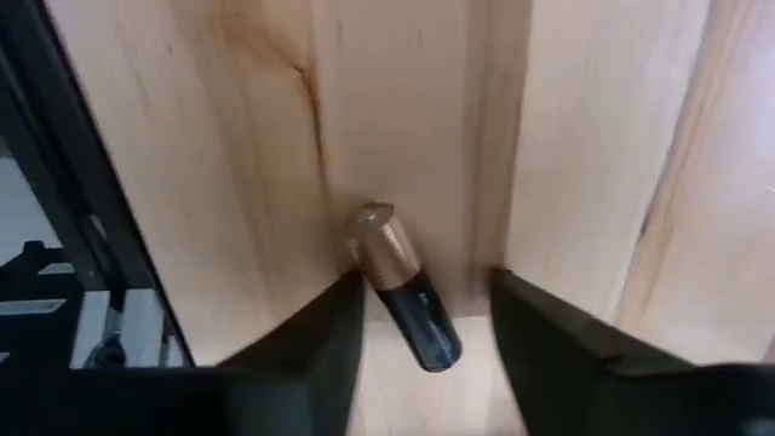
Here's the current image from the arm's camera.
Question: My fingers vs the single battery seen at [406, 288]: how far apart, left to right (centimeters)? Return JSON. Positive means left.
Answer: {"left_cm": 0.8}

